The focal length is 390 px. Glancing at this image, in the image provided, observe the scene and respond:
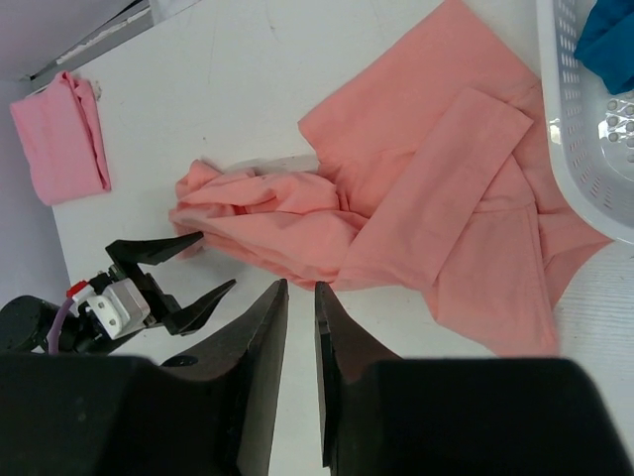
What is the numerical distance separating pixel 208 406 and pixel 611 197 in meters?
0.315

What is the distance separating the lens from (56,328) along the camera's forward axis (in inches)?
14.82

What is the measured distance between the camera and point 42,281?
848 mm

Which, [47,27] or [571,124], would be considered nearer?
[571,124]

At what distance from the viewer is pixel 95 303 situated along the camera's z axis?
37.5cm

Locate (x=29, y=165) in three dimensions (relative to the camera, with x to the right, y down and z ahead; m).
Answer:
(-0.619, -0.169, 0.824)

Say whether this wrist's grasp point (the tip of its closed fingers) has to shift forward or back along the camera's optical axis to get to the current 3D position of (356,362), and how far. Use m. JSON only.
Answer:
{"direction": "back", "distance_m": 0.078}

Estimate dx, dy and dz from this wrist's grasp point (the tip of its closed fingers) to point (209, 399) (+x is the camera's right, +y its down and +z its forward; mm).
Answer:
(-7, 2, -104)

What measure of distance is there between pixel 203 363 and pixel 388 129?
0.363m

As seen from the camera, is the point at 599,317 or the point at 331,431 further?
the point at 599,317

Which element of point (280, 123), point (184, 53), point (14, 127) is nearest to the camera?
point (280, 123)

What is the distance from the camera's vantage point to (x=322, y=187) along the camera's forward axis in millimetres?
409

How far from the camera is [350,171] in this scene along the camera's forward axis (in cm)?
42.5

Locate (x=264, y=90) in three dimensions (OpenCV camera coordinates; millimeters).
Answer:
(-63, -184, 464)

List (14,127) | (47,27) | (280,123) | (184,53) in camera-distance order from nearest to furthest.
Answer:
(280,123) < (184,53) < (47,27) < (14,127)

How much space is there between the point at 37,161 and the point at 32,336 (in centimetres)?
53.8

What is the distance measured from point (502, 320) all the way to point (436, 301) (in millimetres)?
64

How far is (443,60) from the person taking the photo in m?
0.351

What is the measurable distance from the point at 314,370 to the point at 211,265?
0.714 ft

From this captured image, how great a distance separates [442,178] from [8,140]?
2.892 feet

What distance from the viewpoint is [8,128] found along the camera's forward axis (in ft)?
2.603

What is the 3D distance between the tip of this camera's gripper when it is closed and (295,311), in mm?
371

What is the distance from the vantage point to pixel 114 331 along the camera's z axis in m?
0.377

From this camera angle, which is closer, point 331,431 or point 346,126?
point 331,431

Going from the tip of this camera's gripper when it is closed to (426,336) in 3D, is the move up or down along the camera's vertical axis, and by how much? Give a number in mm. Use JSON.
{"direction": "down", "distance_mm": 84}

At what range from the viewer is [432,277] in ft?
1.218

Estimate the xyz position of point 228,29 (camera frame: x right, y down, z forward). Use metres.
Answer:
(-0.110, -0.265, 0.476)
